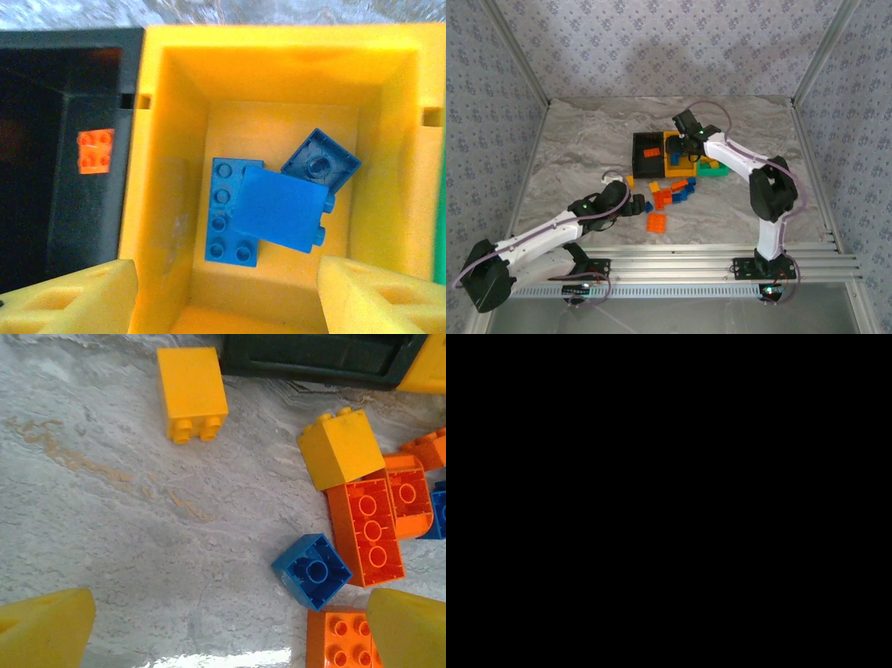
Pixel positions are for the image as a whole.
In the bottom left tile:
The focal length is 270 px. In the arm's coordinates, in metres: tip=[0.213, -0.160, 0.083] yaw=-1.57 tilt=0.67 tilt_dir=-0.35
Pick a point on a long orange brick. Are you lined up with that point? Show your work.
Long orange brick: pixel (366, 529)
Spot straight below the gripper: (198, 582)
Gap right in the image ≈ 0.105 m
Gap up in the image ≈ 0.032 m
Image right, in the arm's axes = (cos(yaw), sin(yaw)) = (cos(-1.57), sin(-1.57)) = (0.001, -1.000)
Image up, in the arm's axes = (-sin(yaw), cos(yaw)) = (1.000, 0.001)
Move = gap right · image right + gap up · image up = 0.105 · (0.001, -1.000) + 0.032 · (1.000, 0.001) = (0.032, -0.105) m
Goal = tip + move = (0.213, -0.160) + (0.032, -0.105) = (0.245, -0.265) m
Distance to move = √(0.032² + (-0.105)²) = 0.110 m
Lined up (within 0.02 m)? 0.110 ≥ 0.02, so no
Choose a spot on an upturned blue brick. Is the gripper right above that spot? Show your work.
Upturned blue brick: pixel (311, 571)
Spot straight below the gripper: (198, 582)
Gap right in the image ≈ 0.066 m
Gap up in the image ≈ 0.006 m
Image right, in the arm's axes = (cos(yaw), sin(yaw)) = (cos(-1.57), sin(-1.57)) = (0.001, -1.000)
Image up, in the arm's axes = (-sin(yaw), cos(yaw)) = (1.000, 0.001)
Move = gap right · image right + gap up · image up = 0.066 · (0.001, -1.000) + 0.006 · (1.000, 0.001) = (0.006, -0.066) m
Goal = tip + move = (0.213, -0.160) + (0.006, -0.066) = (0.219, -0.226) m
Distance to move = √(0.006² + (-0.066)²) = 0.066 m
Lined up (within 0.02 m)? 0.066 ≥ 0.02, so no
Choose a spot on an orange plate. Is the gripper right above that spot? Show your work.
Orange plate: pixel (341, 639)
Spot straight below the gripper: (198, 582)
Gap right in the image ≈ 0.080 m
Gap up in the image ≈ -0.033 m
Image right, in the arm's axes = (cos(yaw), sin(yaw)) = (cos(-1.57), sin(-1.57)) = (0.001, -1.000)
Image up, in the arm's axes = (-sin(yaw), cos(yaw)) = (1.000, 0.001)
Move = gap right · image right + gap up · image up = 0.080 · (0.001, -1.000) + (-0.033) · (1.000, 0.001) = (-0.033, -0.080) m
Goal = tip + move = (0.213, -0.160) + (-0.033, -0.080) = (0.180, -0.240) m
Distance to move = √((-0.033)² + (-0.080)²) = 0.087 m
Lined up (within 0.02 m)? 0.087 ≥ 0.02, so no
